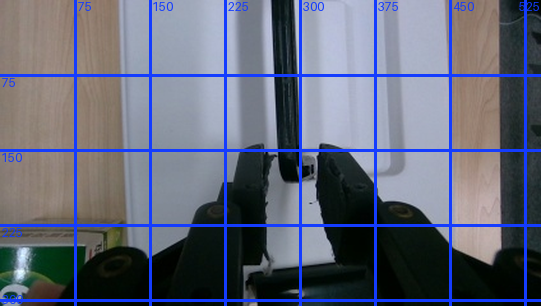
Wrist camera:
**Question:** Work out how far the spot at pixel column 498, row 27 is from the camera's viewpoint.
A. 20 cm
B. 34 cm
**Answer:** B.

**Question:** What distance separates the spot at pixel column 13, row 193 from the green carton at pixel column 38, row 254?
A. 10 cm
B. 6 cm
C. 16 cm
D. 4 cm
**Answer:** A.

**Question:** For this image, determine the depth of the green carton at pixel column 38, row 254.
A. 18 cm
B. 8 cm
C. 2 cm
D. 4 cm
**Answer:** A.

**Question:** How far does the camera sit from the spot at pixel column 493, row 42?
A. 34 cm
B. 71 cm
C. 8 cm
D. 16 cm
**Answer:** A.

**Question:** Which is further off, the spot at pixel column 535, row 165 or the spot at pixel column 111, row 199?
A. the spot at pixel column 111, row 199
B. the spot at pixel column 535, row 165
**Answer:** B.

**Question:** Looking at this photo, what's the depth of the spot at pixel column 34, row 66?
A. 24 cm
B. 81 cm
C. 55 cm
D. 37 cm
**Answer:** A.

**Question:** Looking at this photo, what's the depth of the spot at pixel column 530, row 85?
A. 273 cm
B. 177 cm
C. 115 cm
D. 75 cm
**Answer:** C.

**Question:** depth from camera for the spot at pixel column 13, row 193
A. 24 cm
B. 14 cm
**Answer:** A.

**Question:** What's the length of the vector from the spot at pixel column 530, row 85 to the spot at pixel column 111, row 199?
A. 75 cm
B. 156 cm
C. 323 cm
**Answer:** B.

